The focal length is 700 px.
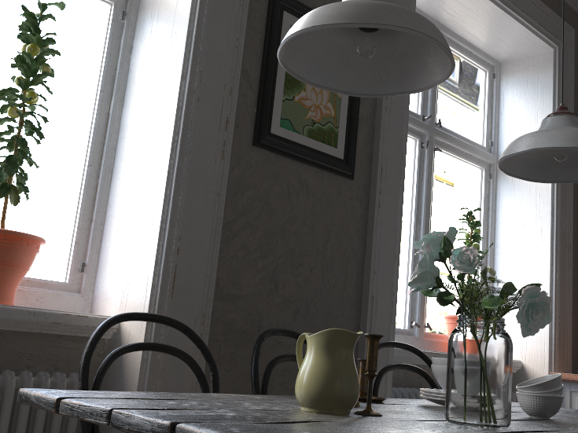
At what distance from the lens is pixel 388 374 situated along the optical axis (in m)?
2.81

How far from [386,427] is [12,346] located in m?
1.29

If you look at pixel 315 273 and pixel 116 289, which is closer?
pixel 116 289

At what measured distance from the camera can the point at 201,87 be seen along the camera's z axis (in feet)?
7.54

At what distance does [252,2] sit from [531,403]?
1644 mm

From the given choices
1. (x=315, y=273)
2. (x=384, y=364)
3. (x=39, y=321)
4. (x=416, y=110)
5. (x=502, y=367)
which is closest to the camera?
(x=502, y=367)

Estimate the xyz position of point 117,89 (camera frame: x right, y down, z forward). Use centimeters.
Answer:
(-62, -46, 254)

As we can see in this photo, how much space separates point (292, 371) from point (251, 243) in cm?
49

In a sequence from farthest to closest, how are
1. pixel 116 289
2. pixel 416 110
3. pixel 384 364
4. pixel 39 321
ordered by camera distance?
pixel 416 110, pixel 384 364, pixel 116 289, pixel 39 321

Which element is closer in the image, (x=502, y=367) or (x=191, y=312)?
(x=502, y=367)

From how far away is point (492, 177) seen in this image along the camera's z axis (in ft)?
13.8

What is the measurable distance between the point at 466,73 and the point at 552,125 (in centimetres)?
907

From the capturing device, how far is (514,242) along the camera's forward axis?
4.06 m

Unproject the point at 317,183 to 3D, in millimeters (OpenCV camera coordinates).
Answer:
(109, -127, 2667)

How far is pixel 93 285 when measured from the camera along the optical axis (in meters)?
2.43

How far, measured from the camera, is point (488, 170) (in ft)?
13.9

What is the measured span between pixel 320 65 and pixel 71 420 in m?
1.26

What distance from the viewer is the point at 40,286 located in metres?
2.33

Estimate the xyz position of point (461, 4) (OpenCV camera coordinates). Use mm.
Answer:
(936, -1156, 3717)

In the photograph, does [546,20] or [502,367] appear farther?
[546,20]

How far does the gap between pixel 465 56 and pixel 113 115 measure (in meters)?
2.45

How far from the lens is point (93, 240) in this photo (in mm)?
2440

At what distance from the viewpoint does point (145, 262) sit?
2.21 metres
